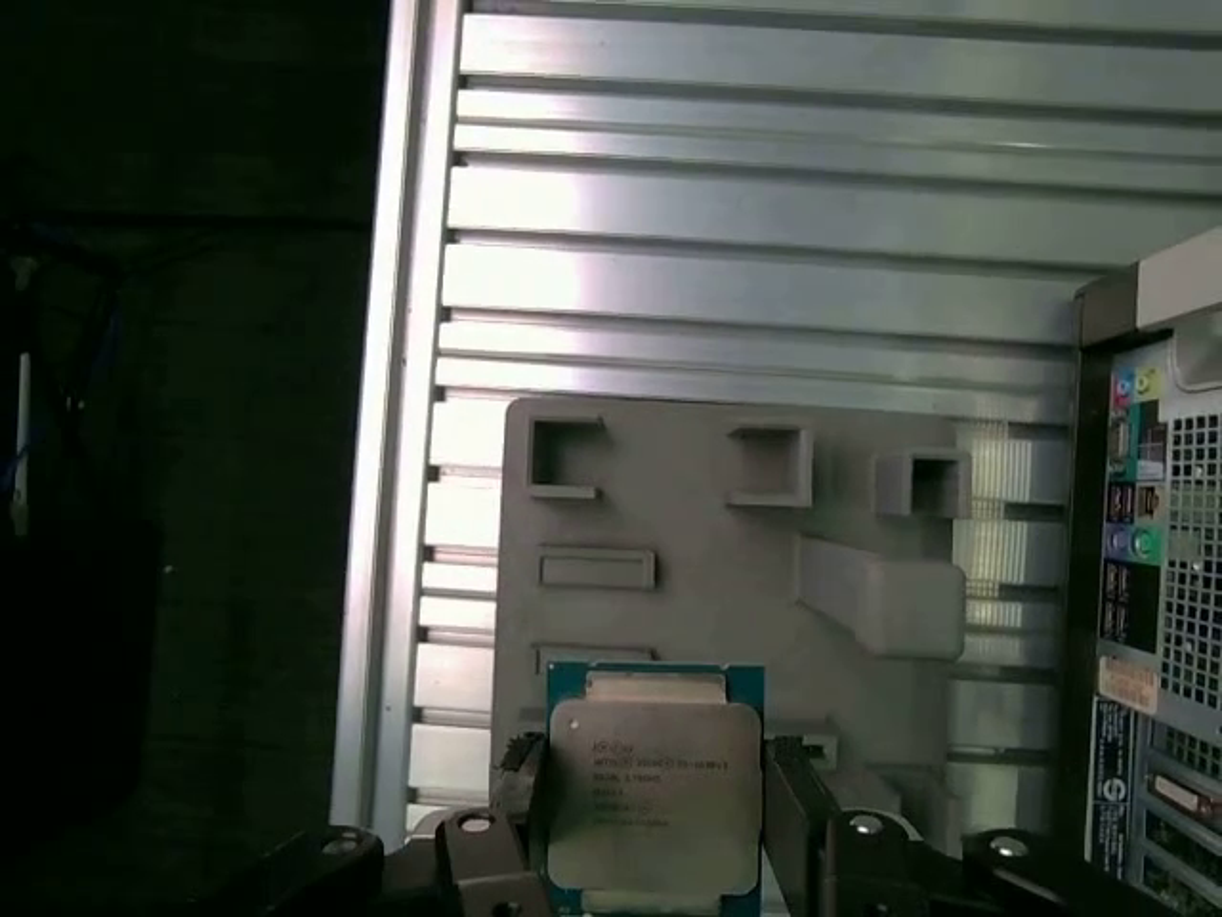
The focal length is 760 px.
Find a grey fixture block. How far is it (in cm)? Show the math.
Position in the image: (902, 606)
Edge pixels: (870, 650), (886, 558)
Span in pixels = sqrt((886 - 870)**2 + (650 - 558)**2) = 93 px
Real span ~ 2.8 cm
Distance = focal length * real span / span in pixels = 760 * 2.8 / 93 = 22.9 cm
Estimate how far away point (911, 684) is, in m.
0.36
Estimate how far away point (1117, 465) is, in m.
0.34
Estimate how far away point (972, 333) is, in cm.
36.9
